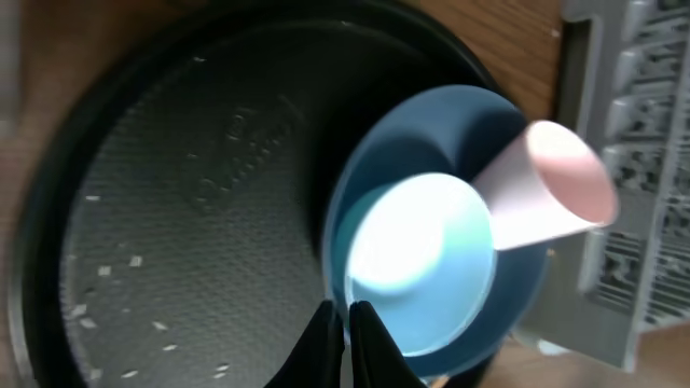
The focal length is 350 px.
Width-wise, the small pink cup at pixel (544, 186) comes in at 8.4 cm.
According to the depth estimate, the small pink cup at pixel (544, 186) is 20.5 cm from the camera.
